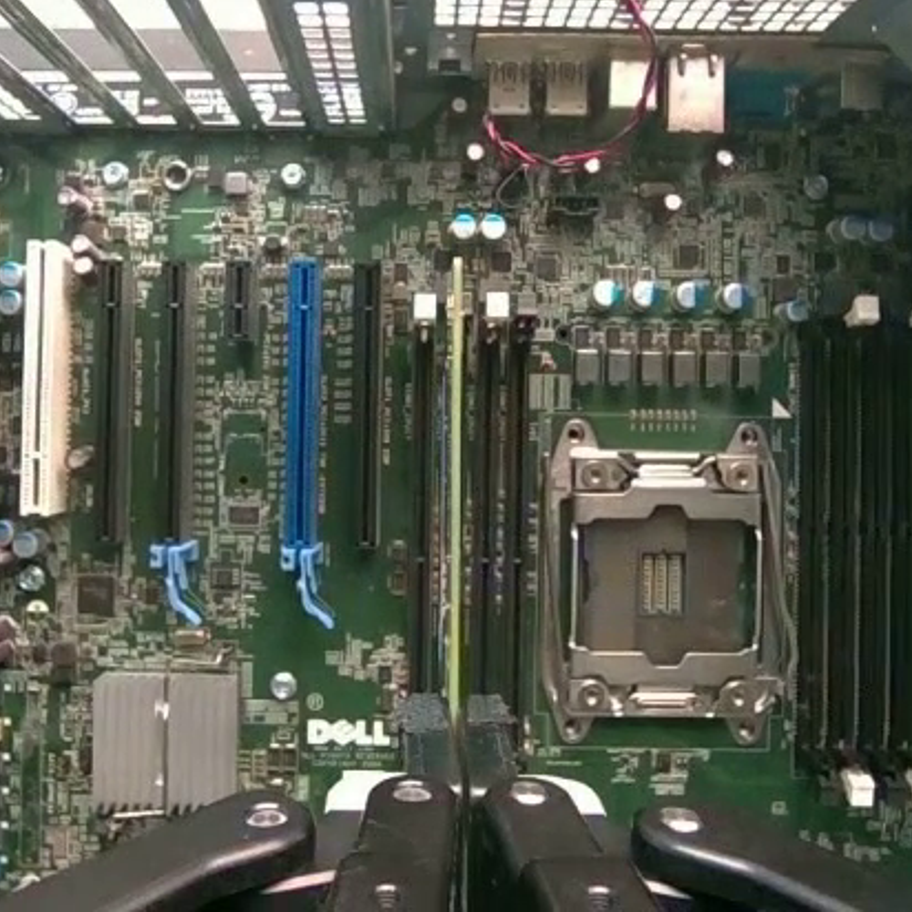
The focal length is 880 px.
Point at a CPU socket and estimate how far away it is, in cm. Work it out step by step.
Pixel: (665, 618)
Opposite edges: (664, 717), (667, 451)
Apparent size = sqrt((667 - 664)^2 + (717 - 451)^2) = 266 px
True size: about 8.4 cm
Depth = focal length * true size / apparent size = 880 * 8.4 / 266 = 27.8 cm
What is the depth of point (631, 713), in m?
0.275
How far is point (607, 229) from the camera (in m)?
0.284
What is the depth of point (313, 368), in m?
0.277
